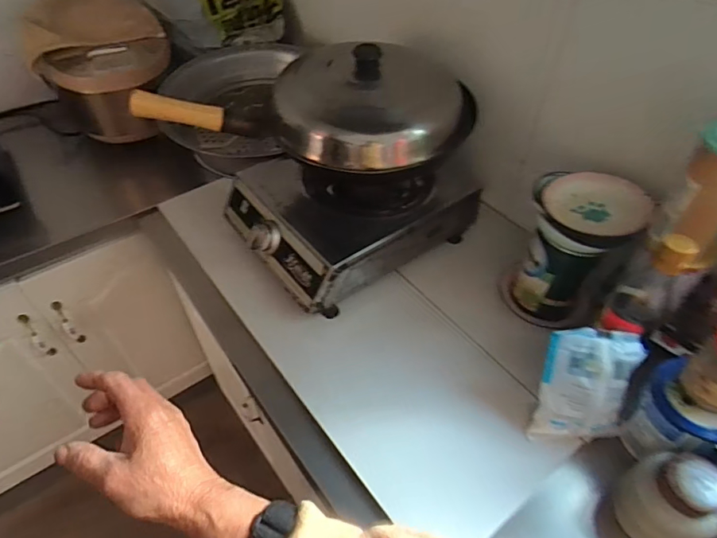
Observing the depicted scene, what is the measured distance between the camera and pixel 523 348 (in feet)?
2.413

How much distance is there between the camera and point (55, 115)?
1.095 metres

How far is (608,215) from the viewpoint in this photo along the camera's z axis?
644 millimetres

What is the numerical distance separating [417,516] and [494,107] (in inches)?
28.42

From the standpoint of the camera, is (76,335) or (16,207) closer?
(16,207)

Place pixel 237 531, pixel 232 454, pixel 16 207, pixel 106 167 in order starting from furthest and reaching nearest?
pixel 232 454 > pixel 106 167 > pixel 16 207 > pixel 237 531

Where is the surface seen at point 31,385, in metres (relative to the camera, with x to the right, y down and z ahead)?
(-0.658, 0.234, 0.950)

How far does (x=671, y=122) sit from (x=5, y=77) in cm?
148.5

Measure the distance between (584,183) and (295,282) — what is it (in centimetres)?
45.2

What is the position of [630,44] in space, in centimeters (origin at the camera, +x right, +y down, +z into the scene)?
(44.3, -36.4, 76.9)

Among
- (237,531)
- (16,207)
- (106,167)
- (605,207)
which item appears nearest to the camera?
(237,531)

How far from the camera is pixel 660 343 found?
0.622 meters

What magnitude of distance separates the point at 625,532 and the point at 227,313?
613 mm

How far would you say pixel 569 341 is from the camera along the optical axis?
22.31 inches

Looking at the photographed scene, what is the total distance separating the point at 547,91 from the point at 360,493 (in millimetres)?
661

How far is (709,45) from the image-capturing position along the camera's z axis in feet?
2.138

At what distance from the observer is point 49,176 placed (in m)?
1.138

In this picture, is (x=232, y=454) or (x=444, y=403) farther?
(x=232, y=454)

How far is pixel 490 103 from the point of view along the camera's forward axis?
87.6cm

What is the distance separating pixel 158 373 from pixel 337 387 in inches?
27.47

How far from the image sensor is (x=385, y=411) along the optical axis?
796mm

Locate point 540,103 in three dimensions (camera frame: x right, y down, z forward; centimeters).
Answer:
(29.8, -27.2, 77.6)
